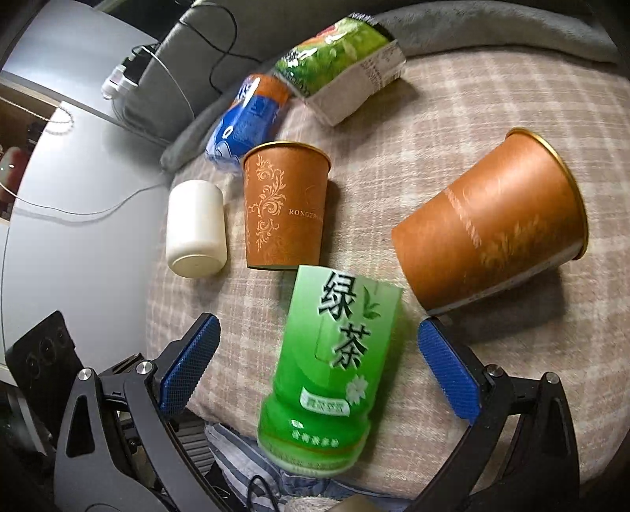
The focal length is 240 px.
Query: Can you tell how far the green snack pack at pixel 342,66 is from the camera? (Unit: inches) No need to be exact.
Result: 6 in.
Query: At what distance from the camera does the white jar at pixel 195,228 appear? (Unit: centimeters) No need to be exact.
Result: 22 cm.
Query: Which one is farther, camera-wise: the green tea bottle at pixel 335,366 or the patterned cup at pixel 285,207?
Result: The patterned cup.
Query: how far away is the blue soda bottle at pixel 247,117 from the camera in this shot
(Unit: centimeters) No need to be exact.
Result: 23 cm.
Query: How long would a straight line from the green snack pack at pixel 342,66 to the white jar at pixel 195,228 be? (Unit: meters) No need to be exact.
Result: 0.20 m.
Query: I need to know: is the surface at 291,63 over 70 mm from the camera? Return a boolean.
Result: True
